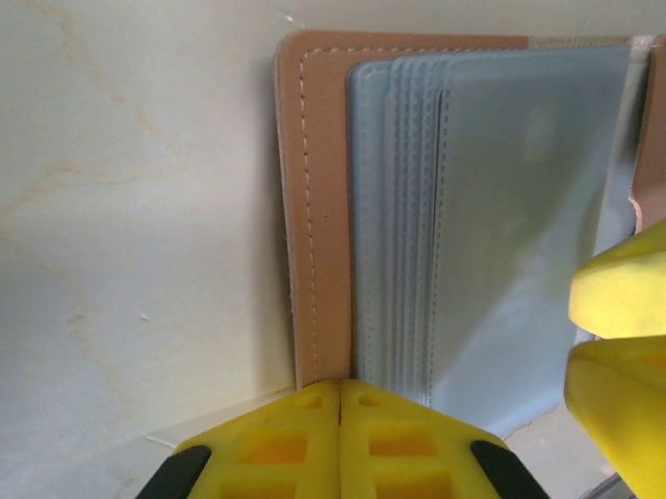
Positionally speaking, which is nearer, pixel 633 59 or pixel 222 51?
pixel 222 51

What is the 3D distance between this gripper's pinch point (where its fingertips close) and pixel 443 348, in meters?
0.027

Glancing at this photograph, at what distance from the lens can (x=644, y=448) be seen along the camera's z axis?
2.38 inches

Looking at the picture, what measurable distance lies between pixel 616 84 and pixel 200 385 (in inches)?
4.54

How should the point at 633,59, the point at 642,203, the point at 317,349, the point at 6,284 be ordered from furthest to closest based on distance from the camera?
the point at 642,203 > the point at 633,59 > the point at 317,349 > the point at 6,284

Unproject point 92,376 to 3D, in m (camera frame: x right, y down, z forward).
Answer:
(-0.040, 0.021, 0.067)

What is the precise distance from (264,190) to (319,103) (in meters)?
0.018

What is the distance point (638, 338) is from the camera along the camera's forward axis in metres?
0.067

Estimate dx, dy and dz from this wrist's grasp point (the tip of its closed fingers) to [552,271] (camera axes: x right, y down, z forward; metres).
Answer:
(0.057, -0.029, 0.016)

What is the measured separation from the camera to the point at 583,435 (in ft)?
0.583

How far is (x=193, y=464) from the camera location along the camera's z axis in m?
0.059

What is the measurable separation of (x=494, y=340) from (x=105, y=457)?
0.295ft

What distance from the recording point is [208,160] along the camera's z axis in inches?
2.59

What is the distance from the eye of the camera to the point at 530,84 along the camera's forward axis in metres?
0.083

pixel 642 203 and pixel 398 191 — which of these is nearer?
pixel 398 191

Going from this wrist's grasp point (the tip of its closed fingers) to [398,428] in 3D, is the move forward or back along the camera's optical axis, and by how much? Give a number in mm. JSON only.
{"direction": "back", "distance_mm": 23}

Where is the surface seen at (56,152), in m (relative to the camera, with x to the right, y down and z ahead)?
(-0.038, -0.013, 0.056)

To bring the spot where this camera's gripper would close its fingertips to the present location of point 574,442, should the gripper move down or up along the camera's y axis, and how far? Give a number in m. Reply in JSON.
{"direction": "down", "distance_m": 0.049}

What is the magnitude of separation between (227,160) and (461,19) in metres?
0.055

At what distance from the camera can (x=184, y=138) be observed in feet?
0.207

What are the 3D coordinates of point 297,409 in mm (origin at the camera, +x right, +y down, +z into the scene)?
(-7, 30, 76)

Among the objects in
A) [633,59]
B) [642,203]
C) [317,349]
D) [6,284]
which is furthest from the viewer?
[642,203]

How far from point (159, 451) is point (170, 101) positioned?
0.064 meters

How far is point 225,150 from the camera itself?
67 mm

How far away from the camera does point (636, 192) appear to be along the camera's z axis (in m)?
0.121

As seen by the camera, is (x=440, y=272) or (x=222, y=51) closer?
(x=222, y=51)

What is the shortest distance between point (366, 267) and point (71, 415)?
0.186 ft
